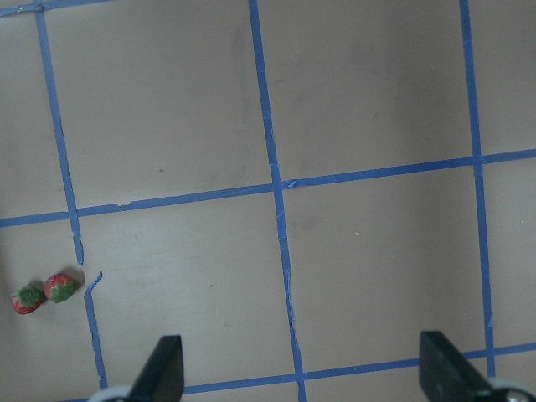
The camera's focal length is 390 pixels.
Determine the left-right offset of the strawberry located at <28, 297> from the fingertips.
11.4 inches to the left
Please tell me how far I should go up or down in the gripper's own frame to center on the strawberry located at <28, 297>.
3.2 inches down
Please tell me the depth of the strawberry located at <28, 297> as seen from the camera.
About 17.5 inches
